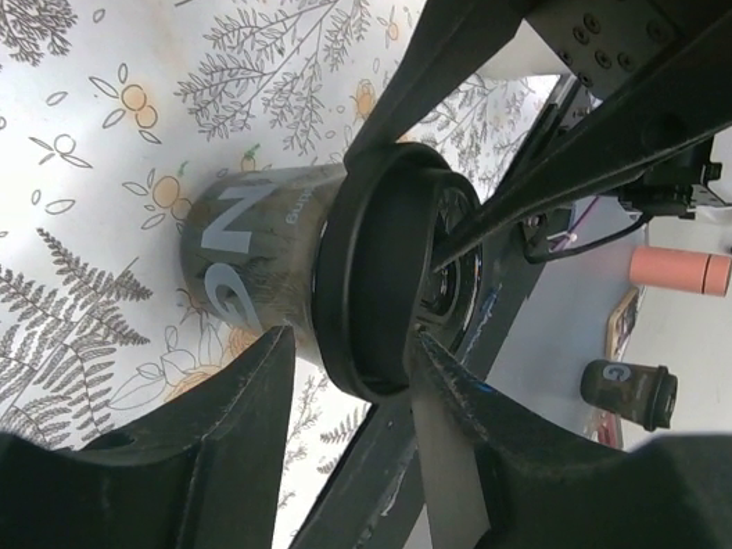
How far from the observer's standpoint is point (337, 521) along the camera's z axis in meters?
0.342

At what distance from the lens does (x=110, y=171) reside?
19.5cm

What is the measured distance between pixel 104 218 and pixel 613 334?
803mm

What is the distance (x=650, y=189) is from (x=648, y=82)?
0.384m

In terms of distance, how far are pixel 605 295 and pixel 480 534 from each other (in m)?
0.786

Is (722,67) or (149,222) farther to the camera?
(149,222)

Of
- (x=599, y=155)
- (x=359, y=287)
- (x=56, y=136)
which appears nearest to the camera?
(x=599, y=155)

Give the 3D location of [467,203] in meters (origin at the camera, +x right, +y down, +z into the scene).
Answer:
(0.035, -0.024, 0.187)

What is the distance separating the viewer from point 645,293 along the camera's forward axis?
0.979 meters

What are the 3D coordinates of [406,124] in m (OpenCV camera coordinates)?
(0.013, -0.047, 0.172)

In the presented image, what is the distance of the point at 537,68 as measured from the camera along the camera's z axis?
15.03 inches

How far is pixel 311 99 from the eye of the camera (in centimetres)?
26.9

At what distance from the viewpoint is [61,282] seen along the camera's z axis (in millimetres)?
187

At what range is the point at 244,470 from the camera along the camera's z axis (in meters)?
0.083

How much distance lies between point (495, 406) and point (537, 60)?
34.0cm

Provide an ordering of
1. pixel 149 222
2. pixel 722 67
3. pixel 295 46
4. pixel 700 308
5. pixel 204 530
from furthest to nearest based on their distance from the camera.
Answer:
pixel 700 308, pixel 295 46, pixel 149 222, pixel 722 67, pixel 204 530

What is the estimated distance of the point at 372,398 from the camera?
169 mm

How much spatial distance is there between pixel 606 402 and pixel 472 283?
634mm

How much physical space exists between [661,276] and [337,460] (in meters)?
0.720

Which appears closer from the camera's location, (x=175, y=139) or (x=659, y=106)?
(x=659, y=106)

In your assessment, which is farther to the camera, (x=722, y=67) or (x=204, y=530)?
(x=722, y=67)

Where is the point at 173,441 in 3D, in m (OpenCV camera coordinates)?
(-0.026, 0.023, 0.073)

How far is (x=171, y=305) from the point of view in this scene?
0.732 feet
